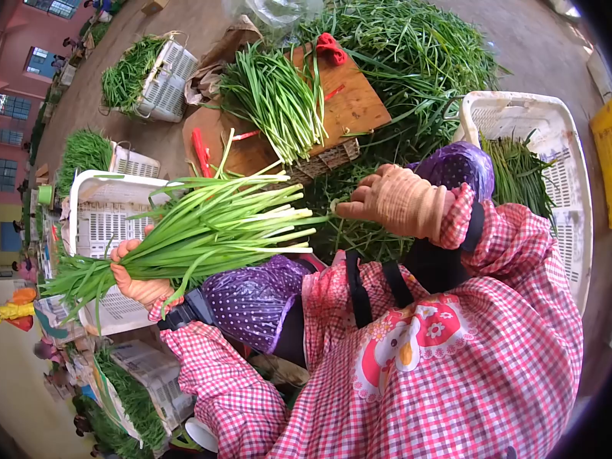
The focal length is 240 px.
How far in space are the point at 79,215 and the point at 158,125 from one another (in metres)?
0.811

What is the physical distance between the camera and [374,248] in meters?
0.740

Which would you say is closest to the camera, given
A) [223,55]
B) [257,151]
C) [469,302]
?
[469,302]

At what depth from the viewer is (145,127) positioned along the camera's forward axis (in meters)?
1.174

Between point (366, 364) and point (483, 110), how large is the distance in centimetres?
64.6

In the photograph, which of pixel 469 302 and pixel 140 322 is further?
pixel 140 322

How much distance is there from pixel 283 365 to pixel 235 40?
139.4 cm

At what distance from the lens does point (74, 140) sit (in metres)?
0.694

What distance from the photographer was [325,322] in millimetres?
434

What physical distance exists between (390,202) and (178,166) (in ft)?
3.850

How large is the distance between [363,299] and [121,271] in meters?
0.410

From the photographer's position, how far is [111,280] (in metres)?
0.279

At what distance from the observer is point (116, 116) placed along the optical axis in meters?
1.322

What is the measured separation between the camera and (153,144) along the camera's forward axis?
1.142 m

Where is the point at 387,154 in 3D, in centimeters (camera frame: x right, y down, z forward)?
(27.6, -24.3, 72.0)

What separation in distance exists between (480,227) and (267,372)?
872 millimetres

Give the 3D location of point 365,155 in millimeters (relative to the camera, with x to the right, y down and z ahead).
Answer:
(205, -249, 754)

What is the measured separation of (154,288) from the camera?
0.313 meters

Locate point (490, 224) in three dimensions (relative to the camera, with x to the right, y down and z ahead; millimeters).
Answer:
(219, -2, 214)

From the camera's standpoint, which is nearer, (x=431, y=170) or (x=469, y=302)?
(x=469, y=302)

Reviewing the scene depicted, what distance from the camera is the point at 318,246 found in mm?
840

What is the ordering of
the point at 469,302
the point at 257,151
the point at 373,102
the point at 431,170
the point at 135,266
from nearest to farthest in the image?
the point at 469,302 < the point at 135,266 < the point at 431,170 < the point at 373,102 < the point at 257,151

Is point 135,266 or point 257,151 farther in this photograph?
point 257,151
